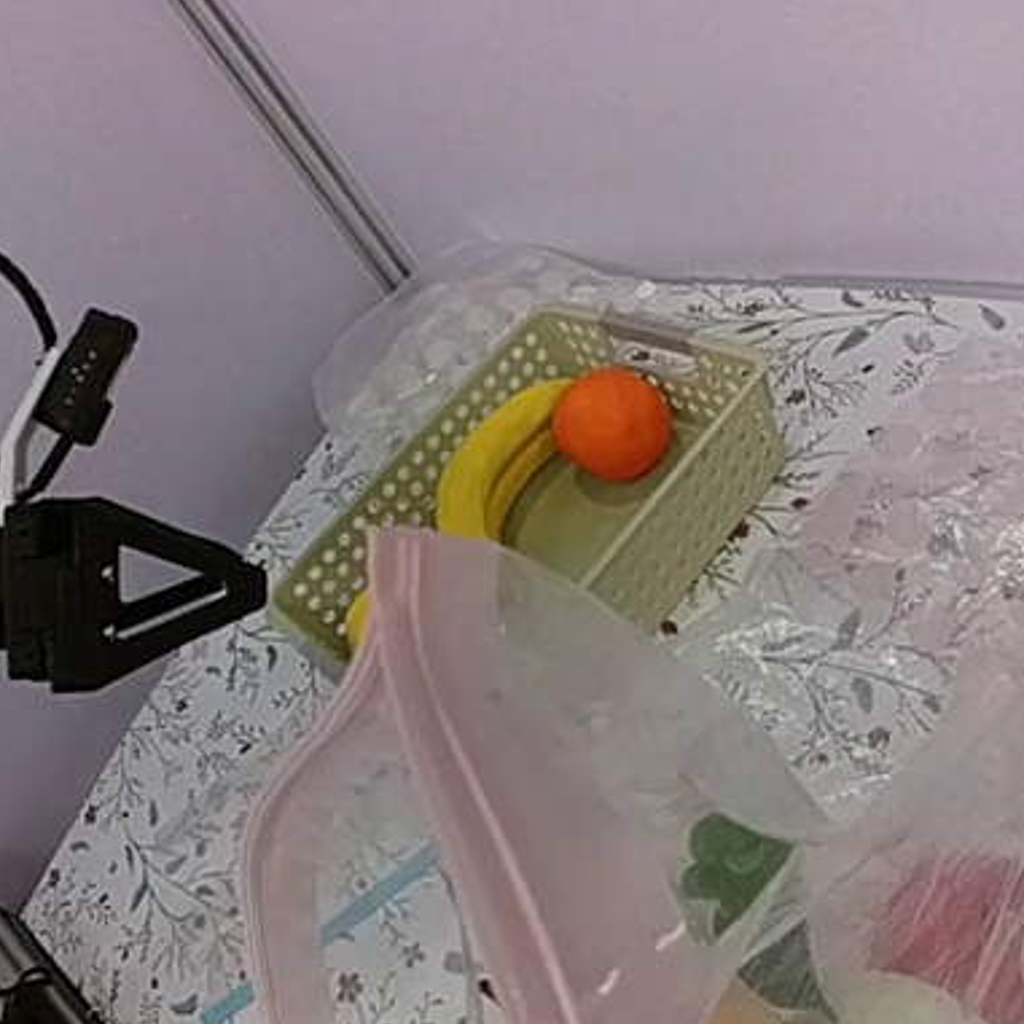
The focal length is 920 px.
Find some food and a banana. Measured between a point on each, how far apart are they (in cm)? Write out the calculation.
Food: pixel (611, 415), depth ~ 56.0 cm
Banana: pixel (509, 447), depth ~ 59.3 cm
Offset across the image ~ 6.7 cm
Depth offset = 59.3 - 56.0 = 3.3 cm
Straight-line distance = sqrt(offset across the image**2 + depth offset**2) = sqrt(6.7**2 + 3.3**2) = 7.5 cm
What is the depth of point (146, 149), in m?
0.668
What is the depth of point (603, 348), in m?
0.606
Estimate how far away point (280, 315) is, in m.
0.817
